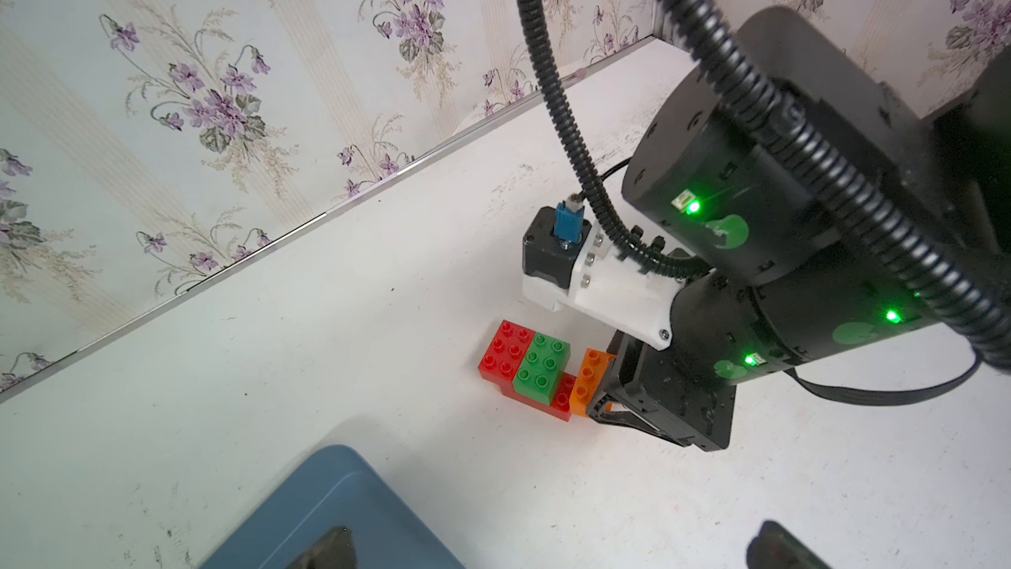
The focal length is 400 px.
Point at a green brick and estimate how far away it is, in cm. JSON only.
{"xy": [548, 352], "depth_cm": 33.3}
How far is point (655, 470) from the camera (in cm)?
31.6
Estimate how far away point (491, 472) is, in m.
0.322
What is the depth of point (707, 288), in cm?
19.2
